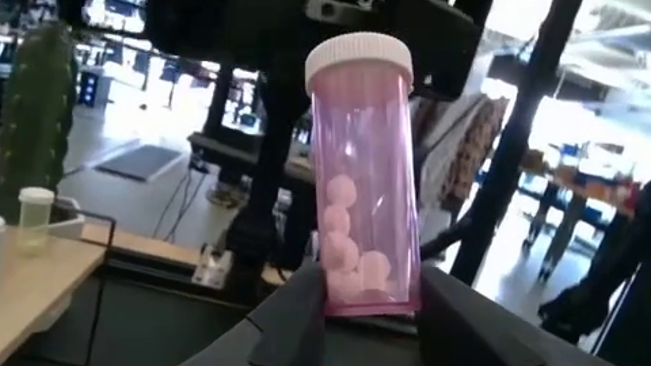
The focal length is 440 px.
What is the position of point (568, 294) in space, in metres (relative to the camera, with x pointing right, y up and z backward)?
(0.457, -0.210, -0.808)

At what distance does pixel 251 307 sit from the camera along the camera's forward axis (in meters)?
0.71

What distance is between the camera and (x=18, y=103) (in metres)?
0.49

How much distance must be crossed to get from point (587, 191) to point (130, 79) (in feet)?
15.85

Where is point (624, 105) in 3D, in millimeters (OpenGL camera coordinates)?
(3168, 822, -4674)

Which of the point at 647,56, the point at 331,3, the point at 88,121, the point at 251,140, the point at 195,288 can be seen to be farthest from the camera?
the point at 88,121

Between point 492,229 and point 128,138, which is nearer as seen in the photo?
point 492,229

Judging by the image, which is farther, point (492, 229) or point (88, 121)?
point (88, 121)

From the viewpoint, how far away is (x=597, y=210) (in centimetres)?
399.9

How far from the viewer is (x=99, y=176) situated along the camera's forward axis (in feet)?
11.62

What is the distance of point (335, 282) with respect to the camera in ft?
0.32

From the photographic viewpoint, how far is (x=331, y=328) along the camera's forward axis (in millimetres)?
720

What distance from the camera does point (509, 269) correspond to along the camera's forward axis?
4233 mm

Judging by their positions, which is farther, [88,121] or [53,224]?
[88,121]

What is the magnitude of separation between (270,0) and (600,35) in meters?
5.61

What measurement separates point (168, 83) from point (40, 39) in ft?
15.76

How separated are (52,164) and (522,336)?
1.888 feet

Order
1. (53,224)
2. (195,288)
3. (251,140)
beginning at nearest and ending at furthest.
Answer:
(53,224), (195,288), (251,140)

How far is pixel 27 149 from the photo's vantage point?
1.634 feet

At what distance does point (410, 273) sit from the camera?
0.10 m

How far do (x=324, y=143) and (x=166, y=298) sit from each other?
637mm

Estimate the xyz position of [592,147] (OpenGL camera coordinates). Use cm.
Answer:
(282.7, 37.7, -466.2)

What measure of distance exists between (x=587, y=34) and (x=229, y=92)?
485.9 cm
